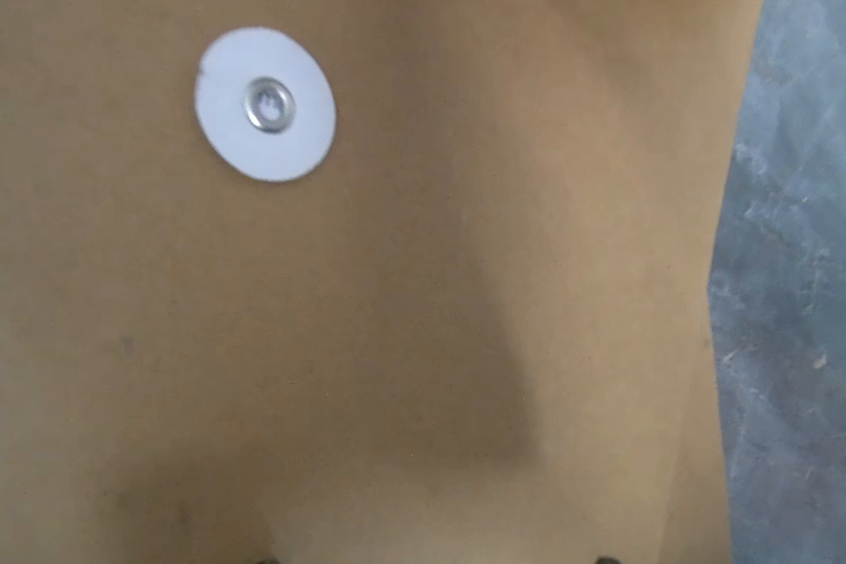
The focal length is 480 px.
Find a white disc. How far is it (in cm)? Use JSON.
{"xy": [262, 93], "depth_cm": 8.6}
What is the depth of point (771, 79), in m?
0.153
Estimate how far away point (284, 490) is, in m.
0.093
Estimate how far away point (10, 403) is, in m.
0.074
